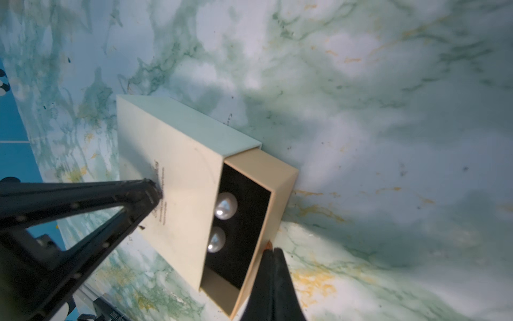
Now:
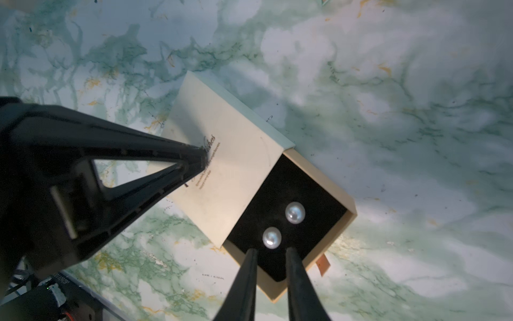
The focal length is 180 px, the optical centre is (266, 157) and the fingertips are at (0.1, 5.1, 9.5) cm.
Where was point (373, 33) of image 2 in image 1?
out of view
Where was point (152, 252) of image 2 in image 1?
[171, 290]
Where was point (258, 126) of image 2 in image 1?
[191, 136]
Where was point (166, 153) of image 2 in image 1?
[92, 201]
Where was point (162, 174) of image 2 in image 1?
[109, 222]
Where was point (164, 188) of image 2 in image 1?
[108, 240]
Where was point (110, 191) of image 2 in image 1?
[59, 257]
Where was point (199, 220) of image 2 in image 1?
[173, 261]
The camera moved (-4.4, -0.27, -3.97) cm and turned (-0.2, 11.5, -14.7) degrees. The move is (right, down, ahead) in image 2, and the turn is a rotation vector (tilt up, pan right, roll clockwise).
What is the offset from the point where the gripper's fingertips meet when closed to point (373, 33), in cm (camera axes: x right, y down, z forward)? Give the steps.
Match in image 1: out of view, so can't triangulate
Estimated depth ≈ 12.4 cm
Right of the camera ≈ 7.4 cm
Down from the camera ≈ -8.0 cm
From the fingertips = (right, down, depth) - fingertips = (7.4, -8.0, 12.4) - (0.1, 5.1, 9.5) = (7.3, -13.1, 2.9) cm
Between the fingers? no
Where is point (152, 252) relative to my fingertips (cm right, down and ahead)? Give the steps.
Match in image 1: (171, 290)
Lens distortion: small
Without the rotation = (171, 290) rotated by (0.2, -11.5, 14.7) degrees = (81, 273)
Disparity in x = 81 - 152 = -71 px
Pixels from centre = 81 - 266 = -185 px
Depth = (focal length × move right - pixels from centre × move ahead) / disparity = (180 × (-4.4) - (-185) × (-3.97)) / (-71) = (-792 - 734.45) / (-71) = -1526.45 / (-71) = 21.5 cm
Right of the camera ≈ -13.8 cm
Down from the camera ≈ 10.7 cm
From the fingertips = (right, down, depth) - fingertips = (-13.8, 10.7, 21.5) - (0.1, 5.1, 9.5) = (-13.9, 5.6, 12.0) cm
Between the fingers? no
